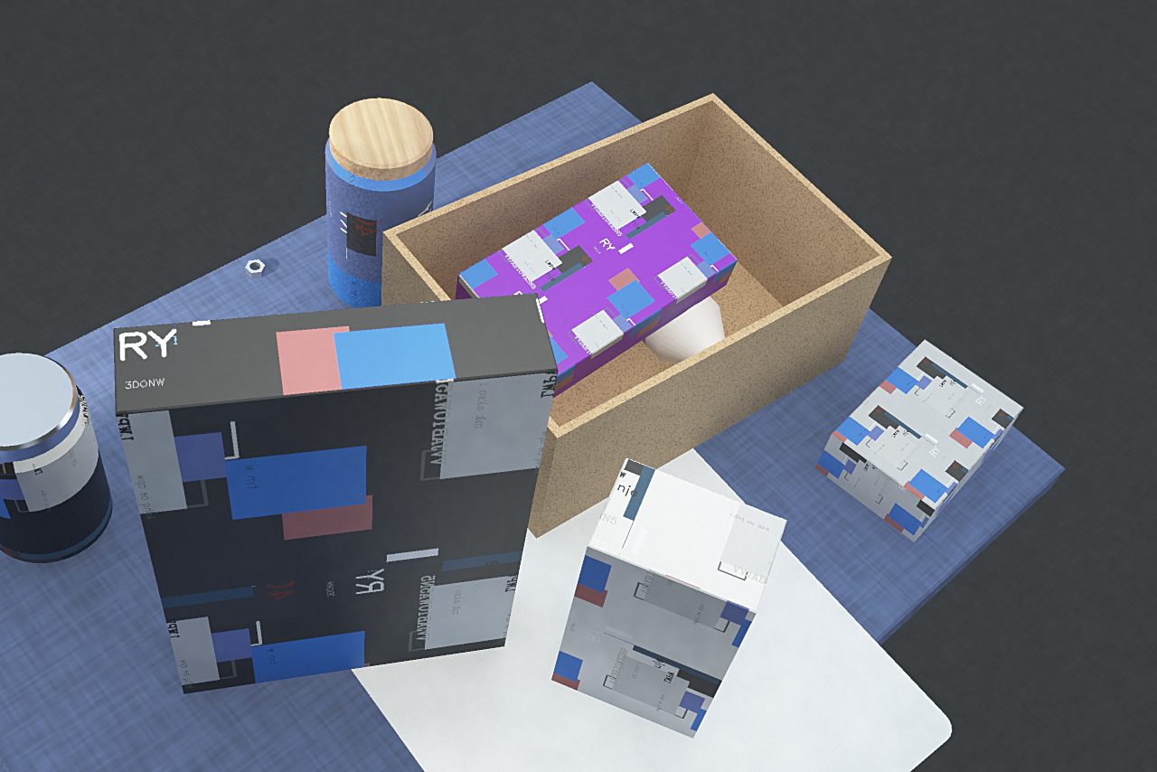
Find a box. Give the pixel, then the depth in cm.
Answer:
(335,480), 65.5 cm

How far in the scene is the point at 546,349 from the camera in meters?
0.63

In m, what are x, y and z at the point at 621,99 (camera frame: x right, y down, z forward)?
(0.070, -0.469, 2.164)

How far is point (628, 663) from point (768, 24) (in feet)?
5.83

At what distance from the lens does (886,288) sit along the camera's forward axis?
198.1cm

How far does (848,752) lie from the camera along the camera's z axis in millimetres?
839

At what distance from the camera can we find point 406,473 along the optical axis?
0.66m

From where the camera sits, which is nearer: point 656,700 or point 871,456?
point 656,700

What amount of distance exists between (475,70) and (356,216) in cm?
130.1

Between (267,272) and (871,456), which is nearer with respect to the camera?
(871,456)

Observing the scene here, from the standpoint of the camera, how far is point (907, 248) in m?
2.04

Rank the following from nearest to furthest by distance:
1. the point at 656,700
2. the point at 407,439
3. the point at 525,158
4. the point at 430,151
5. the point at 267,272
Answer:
the point at 407,439, the point at 656,700, the point at 430,151, the point at 267,272, the point at 525,158

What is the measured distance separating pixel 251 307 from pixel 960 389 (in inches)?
20.95

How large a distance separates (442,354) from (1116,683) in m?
1.29

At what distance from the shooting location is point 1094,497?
1792mm

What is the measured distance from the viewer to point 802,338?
948mm

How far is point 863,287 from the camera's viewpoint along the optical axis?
3.121 ft

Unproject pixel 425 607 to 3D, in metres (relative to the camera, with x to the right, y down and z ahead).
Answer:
(-0.091, 0.131, 0.783)
